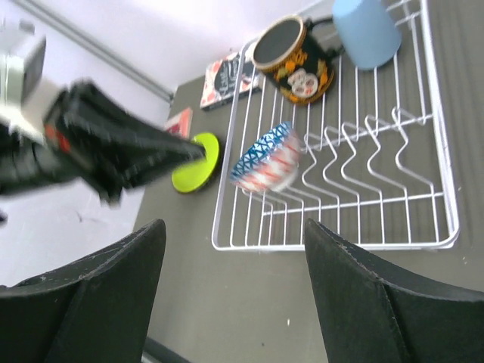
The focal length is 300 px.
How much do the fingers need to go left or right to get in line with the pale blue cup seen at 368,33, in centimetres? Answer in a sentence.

To line the gripper up with the pale blue cup seen at 368,33, it needs to move 18.7 cm right.

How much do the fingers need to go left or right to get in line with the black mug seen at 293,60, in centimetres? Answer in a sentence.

To line the gripper up with the black mug seen at 293,60, it needs to move 8.5 cm right.

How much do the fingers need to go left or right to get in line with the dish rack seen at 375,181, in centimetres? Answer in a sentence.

To line the gripper up with the dish rack seen at 375,181, it needs to move 19.7 cm right.

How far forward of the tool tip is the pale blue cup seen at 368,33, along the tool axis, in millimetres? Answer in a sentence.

The forward offset of the pale blue cup seen at 368,33 from the gripper's fingertips along the gripper's axis is 357 mm.

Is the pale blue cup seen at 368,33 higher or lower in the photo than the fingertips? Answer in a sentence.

The pale blue cup seen at 368,33 is higher in the photo.

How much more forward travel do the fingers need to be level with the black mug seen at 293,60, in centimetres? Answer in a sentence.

The axial distance from the jaws to the black mug seen at 293,60 is 36.4 cm.

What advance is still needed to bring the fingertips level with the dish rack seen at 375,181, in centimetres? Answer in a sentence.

The forward offset of the dish rack seen at 375,181 from the gripper's fingertips along the gripper's axis is 19.5 cm.

